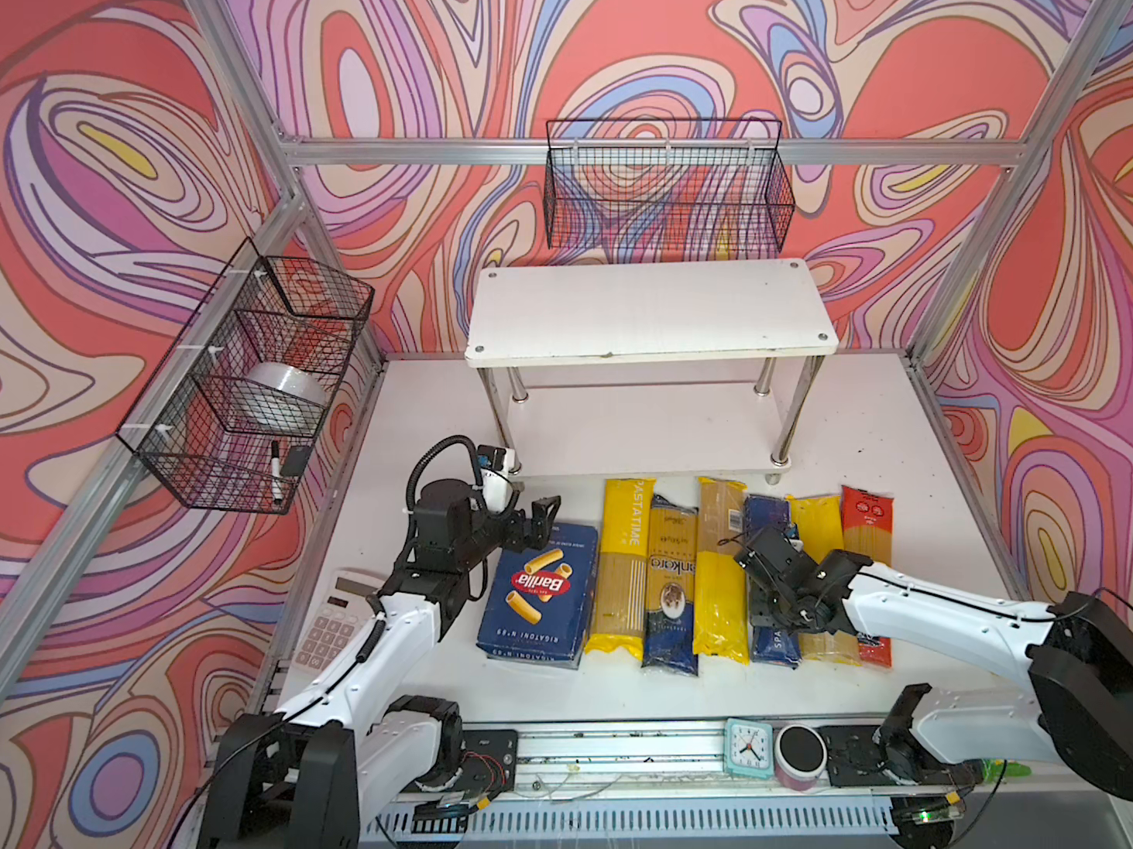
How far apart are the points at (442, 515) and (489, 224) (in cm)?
61.5
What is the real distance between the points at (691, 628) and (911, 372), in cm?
78.1
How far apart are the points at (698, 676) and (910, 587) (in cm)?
37.4
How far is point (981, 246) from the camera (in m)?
1.062
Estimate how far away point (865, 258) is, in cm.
111.7
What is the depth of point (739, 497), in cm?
98.8
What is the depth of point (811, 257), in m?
1.115
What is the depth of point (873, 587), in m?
0.573
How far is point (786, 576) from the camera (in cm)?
67.7
